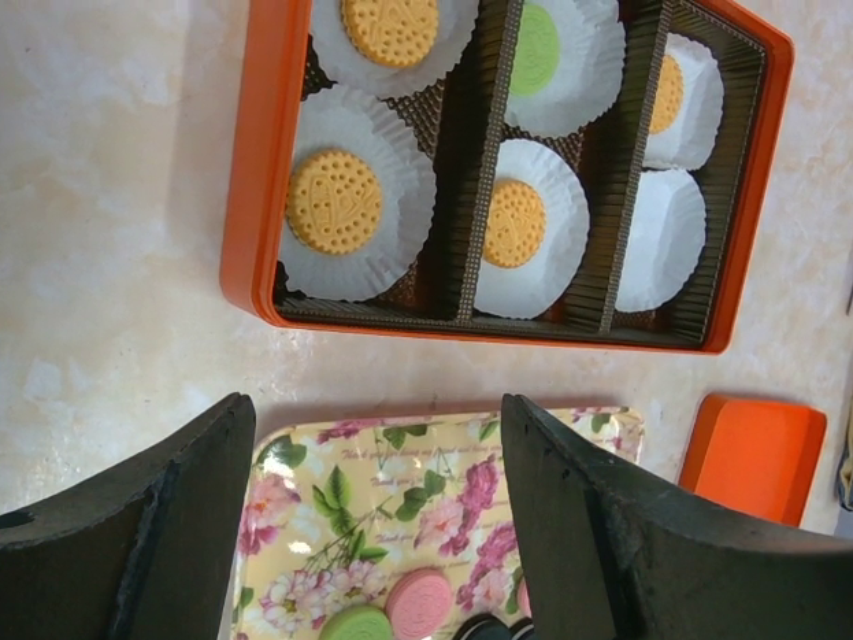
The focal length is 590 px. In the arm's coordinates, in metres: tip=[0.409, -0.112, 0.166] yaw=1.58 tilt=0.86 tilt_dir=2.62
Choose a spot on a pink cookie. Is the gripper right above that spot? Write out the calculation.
Pink cookie: pixel (419, 602)
Where the gripper would land: (215, 328)
Offset right in the image ~ 0.113 m
Offset up in the image ~ -0.174 m
Image right, in the arm's axes = (cos(yaw), sin(yaw)) = (cos(1.58), sin(1.58)) = (-0.009, 1.000)
Image up, in the arm's axes = (-sin(yaw), cos(yaw)) = (-1.000, -0.009)
Move = offset right * image right + offset up * image up = 0.113 * (-0.009, 1.000) + (-0.174) * (-1.000, -0.009) = (0.173, 0.115) m
New position = tip + move = (0.409, -0.112) + (0.173, 0.115) = (0.582, 0.003) m
Length of the move = sqrt(0.173**2 + 0.115**2) = 0.208 m
Lined up (within 0.02 m)? 0.208 >= 0.02, so no
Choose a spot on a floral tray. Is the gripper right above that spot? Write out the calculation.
Floral tray: pixel (375, 503)
Where the gripper would land: (215, 328)
Offset right in the image ~ 0.086 m
Offset up in the image ~ -0.107 m
Image right, in the arm's axes = (cos(yaw), sin(yaw)) = (cos(1.58), sin(1.58)) = (-0.009, 1.000)
Image up, in the arm's axes = (-sin(yaw), cos(yaw)) = (-1.000, -0.009)
Move = offset right * image right + offset up * image up = 0.086 * (-0.009, 1.000) + (-0.107) * (-1.000, -0.009) = (0.106, 0.087) m
New position = tip + move = (0.409, -0.112) + (0.106, 0.087) = (0.515, -0.025) m
Length of the move = sqrt(0.106**2 + 0.087**2) = 0.137 m
Lined up (within 0.02 m)? 0.137 >= 0.02, so no
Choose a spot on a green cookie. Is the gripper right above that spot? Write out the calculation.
Green cookie: pixel (537, 48)
Where the gripper would land: (215, 328)
Offset right in the image ~ 0.175 m
Offset up in the image ~ 0.143 m
Image right, in the arm's axes = (cos(yaw), sin(yaw)) = (cos(1.58), sin(1.58)) = (-0.009, 1.000)
Image up, in the arm's axes = (-sin(yaw), cos(yaw)) = (-1.000, -0.009)
Move = offset right * image right + offset up * image up = 0.175 * (-0.009, 1.000) + 0.143 * (-1.000, -0.009) = (-0.145, 0.174) m
New position = tip + move = (0.409, -0.112) + (-0.145, 0.174) = (0.264, 0.062) m
Length of the move = sqrt((-0.145)**2 + 0.174**2) = 0.226 m
Lined up (within 0.02 m)? 0.226 >= 0.02, so no
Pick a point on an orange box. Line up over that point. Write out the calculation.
Orange box: pixel (690, 325)
Where the gripper would land: (215, 328)
Offset right in the image ~ 0.312 m
Offset up in the image ~ -0.017 m
Image right, in the arm's axes = (cos(yaw), sin(yaw)) = (cos(1.58), sin(1.58)) = (-0.009, 1.000)
Image up, in the arm's axes = (-sin(yaw), cos(yaw)) = (-1.000, -0.009)
Move = offset right * image right + offset up * image up = 0.312 * (-0.009, 1.000) + (-0.017) * (-1.000, -0.009) = (0.014, 0.312) m
New position = tip + move = (0.409, -0.112) + (0.014, 0.312) = (0.423, 0.200) m
Length of the move = sqrt(0.014**2 + 0.312**2) = 0.312 m
Already lined up (within 0.02 m)? 0.312 >= 0.02, so no
